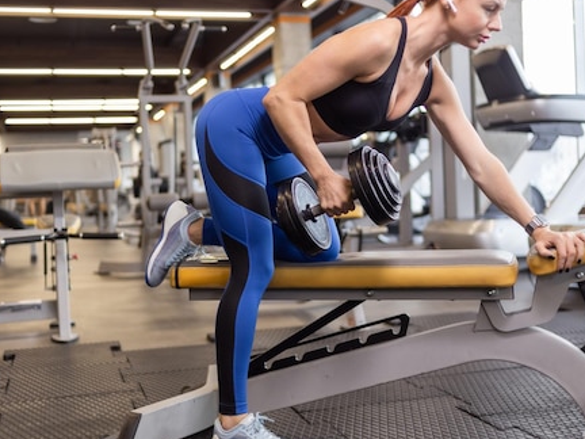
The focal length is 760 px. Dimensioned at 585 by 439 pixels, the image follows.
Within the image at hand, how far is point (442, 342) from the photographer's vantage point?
184 cm

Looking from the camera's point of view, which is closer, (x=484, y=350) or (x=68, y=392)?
(x=484, y=350)

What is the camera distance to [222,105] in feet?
6.21

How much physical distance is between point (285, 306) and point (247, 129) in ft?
8.80

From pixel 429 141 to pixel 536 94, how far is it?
1064mm

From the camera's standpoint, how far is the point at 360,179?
5.34 ft

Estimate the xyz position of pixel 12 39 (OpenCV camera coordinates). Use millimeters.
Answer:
(-5360, -3438, 14368)

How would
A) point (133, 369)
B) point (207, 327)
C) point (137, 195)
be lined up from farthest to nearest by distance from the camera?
point (137, 195), point (207, 327), point (133, 369)

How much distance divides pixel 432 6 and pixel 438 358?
0.84 m

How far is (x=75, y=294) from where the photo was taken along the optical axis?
17.0ft

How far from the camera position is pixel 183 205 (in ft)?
7.09

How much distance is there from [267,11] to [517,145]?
578 cm

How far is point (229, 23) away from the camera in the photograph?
1278cm

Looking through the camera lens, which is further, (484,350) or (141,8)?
(141,8)

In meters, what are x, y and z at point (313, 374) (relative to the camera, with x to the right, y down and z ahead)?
(0.05, 0.39, 1.90)

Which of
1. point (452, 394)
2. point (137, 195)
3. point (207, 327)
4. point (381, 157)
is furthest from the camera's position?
point (137, 195)

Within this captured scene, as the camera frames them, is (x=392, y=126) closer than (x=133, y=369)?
Yes

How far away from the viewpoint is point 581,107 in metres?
4.81

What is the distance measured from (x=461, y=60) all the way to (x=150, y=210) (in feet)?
8.40

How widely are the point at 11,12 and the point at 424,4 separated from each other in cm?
927

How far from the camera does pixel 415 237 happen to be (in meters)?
9.16

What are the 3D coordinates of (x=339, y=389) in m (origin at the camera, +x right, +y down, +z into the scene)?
(0.12, 0.42, 1.89)

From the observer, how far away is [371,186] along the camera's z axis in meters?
1.62
